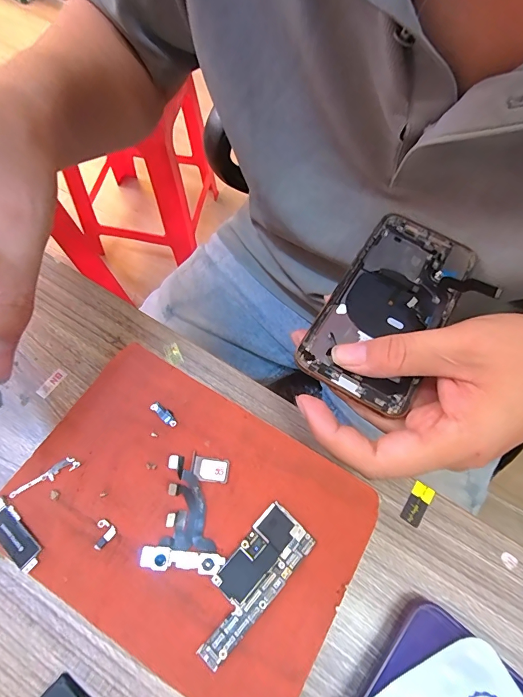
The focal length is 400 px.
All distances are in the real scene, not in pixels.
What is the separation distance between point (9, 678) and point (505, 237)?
14.54 inches

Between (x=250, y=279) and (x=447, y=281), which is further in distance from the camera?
(x=250, y=279)

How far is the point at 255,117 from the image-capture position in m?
0.287

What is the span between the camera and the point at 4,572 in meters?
0.213

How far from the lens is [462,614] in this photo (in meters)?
0.212

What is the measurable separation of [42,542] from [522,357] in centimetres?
24.1

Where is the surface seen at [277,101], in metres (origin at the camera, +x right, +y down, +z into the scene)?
(0.011, -0.171, 0.277)

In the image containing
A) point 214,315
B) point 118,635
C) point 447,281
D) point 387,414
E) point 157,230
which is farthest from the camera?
point 157,230

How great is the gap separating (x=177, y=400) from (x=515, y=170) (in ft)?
0.750

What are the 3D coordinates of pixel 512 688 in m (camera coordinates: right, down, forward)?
(0.116, 0.157, 0.185)

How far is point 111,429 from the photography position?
0.205 meters

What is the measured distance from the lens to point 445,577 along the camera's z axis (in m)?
0.220

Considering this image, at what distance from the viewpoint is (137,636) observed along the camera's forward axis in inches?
6.69

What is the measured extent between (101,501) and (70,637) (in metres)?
0.076

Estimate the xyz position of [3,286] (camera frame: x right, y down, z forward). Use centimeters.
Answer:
(-10.3, -2.5, 15.9)

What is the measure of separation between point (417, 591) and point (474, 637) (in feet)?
0.104

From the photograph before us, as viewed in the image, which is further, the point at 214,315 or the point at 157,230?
the point at 157,230

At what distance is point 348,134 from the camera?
10.29 inches

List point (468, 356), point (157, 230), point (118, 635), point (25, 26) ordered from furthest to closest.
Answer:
point (25, 26) > point (157, 230) > point (468, 356) > point (118, 635)

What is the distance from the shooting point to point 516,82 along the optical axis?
0.593 feet

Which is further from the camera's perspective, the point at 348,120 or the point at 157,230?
the point at 157,230

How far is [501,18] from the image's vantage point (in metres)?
0.177

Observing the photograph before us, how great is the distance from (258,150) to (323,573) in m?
0.282
